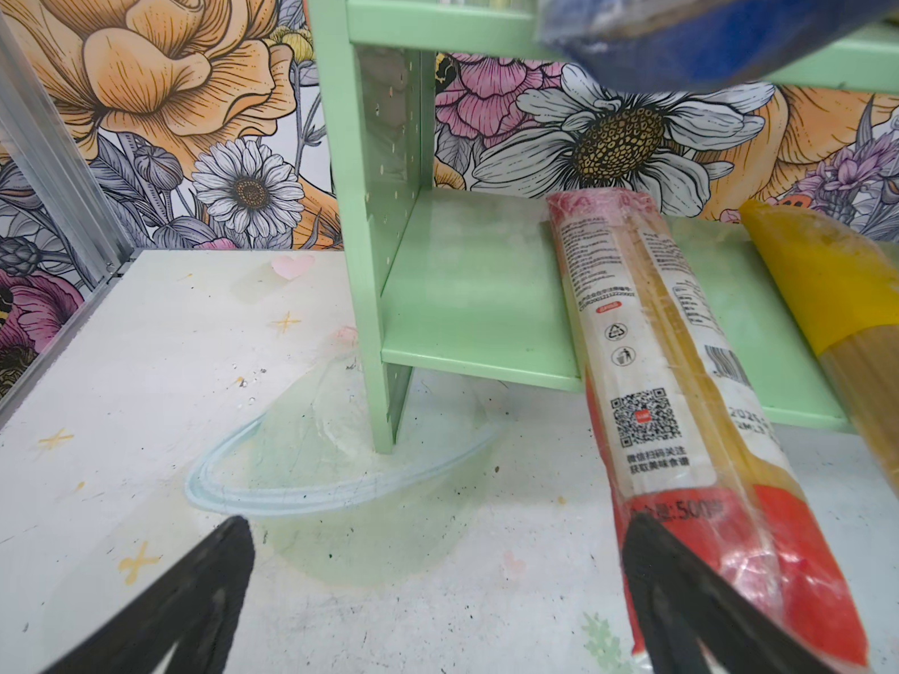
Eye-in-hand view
Is the red-ended bag at (675, 376) still farther away than 3 centimeters along the line the tool tip is pointing? True or false?
true
Tell me whether the red-ended bag at (675, 376) is left or right of the end effector. Answer in a sentence.
Horizontally, the red-ended bag at (675, 376) is offset from the gripper to the right.
